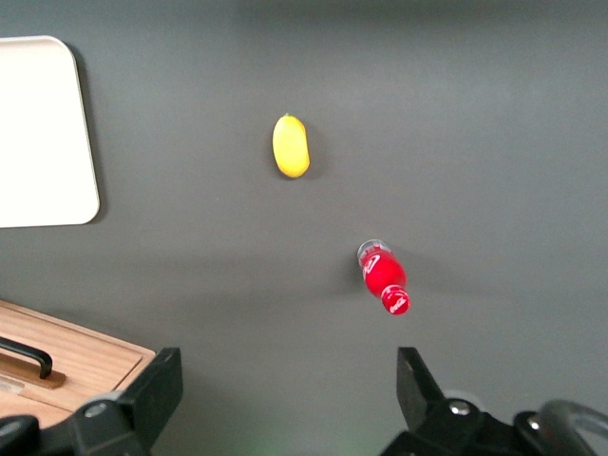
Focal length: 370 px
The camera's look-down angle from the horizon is 78 deg.
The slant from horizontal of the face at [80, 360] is 85 deg.
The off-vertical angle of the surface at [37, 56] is 90 deg.
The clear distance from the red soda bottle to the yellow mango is 14 cm.
